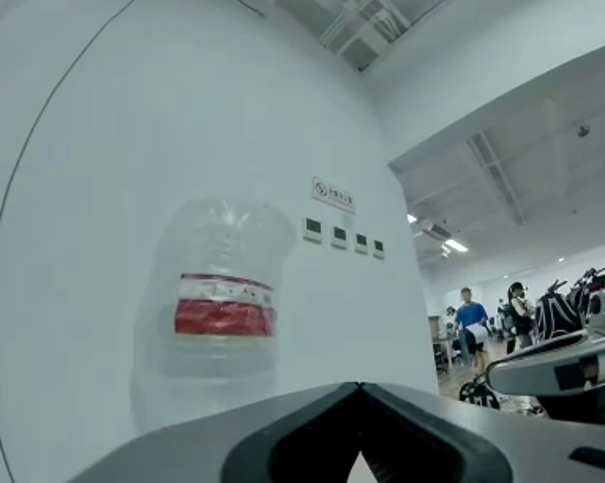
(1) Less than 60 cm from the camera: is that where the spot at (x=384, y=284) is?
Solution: no
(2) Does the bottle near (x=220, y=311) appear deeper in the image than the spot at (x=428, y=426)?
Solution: yes
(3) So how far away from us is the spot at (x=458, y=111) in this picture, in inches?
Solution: approximately 48.5 in
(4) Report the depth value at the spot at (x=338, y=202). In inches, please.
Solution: approximately 44.8 in
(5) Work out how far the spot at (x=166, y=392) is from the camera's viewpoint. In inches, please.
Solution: approximately 13.8 in
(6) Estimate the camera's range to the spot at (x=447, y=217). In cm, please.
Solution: approximately 443.6 cm
